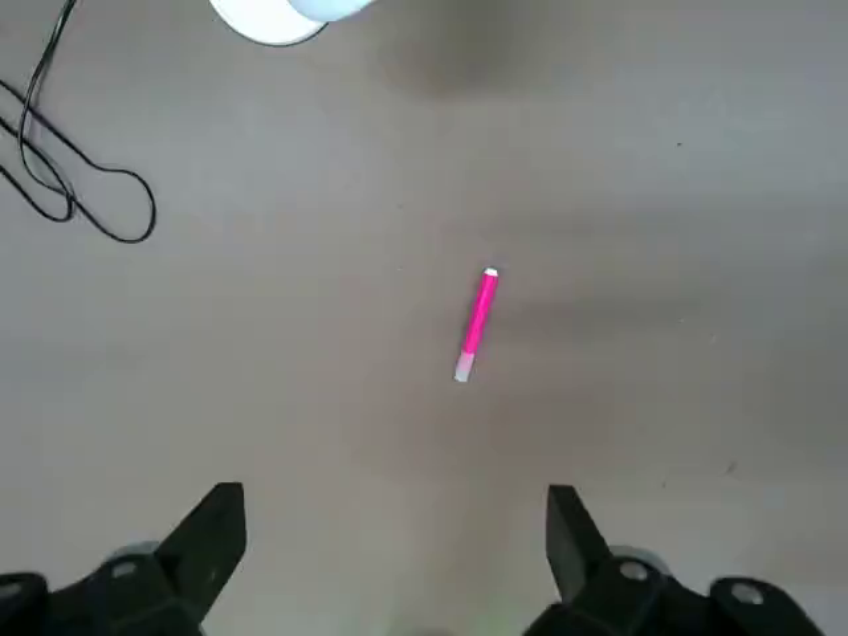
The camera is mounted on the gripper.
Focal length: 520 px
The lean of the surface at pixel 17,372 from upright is 90 degrees.
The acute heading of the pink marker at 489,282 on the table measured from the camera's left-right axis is 75 degrees.
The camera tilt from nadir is 14 degrees.
